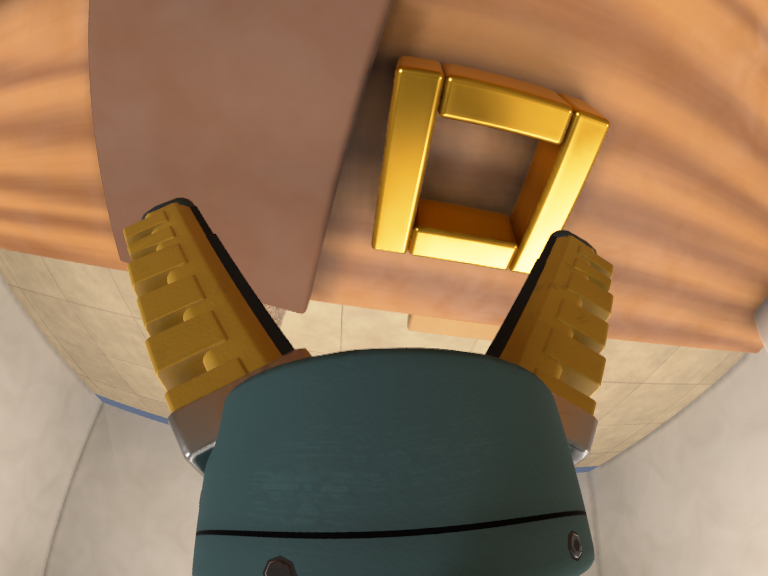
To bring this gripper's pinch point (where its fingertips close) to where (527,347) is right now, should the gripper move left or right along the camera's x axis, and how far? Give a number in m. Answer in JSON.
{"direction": "right", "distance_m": 0.033}

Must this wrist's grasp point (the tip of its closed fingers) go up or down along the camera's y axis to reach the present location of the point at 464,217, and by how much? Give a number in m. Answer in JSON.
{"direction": "up", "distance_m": 0.024}

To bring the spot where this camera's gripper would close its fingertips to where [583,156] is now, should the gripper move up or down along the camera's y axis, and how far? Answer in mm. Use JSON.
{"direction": "up", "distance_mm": 45}

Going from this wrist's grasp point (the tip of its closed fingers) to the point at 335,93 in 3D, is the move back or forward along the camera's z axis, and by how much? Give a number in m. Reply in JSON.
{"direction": "forward", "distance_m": 0.021}

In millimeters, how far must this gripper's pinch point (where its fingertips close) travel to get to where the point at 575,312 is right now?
64

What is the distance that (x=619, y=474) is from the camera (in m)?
2.618

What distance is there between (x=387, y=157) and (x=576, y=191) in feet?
0.292

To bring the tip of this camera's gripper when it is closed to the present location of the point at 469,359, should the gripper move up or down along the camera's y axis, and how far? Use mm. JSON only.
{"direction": "down", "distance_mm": 23}

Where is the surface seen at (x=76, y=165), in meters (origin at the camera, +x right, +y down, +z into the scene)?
(-0.220, -0.088, 0.187)

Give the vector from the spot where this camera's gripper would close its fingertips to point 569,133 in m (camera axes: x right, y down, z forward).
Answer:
(0.081, -0.052, 0.015)

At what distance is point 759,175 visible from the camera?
0.145 meters

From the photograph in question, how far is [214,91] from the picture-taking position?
13.7cm

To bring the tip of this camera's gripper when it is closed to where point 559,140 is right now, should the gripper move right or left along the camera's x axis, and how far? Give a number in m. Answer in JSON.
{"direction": "right", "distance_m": 0.077}

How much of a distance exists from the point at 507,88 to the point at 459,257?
89mm

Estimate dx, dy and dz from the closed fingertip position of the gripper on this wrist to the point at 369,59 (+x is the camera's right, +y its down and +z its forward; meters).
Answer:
(-0.003, -0.079, 0.011)

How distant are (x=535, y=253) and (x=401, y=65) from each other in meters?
0.114

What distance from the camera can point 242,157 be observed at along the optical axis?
16.2 centimetres

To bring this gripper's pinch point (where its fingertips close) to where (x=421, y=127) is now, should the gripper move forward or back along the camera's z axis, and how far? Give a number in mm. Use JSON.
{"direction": "forward", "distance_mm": 22}

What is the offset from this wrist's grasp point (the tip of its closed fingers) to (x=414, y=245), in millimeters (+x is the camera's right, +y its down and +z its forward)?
(18, -8, 66)

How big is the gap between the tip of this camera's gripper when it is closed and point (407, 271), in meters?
0.121
